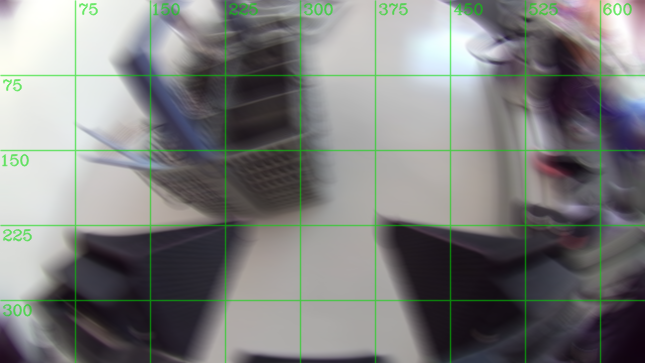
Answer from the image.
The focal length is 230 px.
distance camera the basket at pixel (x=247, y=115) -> 7.8 inches.
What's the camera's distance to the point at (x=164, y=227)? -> 10.3 inches.
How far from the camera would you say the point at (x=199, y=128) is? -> 8.0 inches.
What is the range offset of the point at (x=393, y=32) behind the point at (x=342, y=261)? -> 7.8 inches.
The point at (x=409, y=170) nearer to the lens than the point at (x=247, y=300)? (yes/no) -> No.
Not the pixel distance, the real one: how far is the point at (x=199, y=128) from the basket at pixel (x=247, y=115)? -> 2.0 inches.
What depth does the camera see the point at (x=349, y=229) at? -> 8.8 inches.
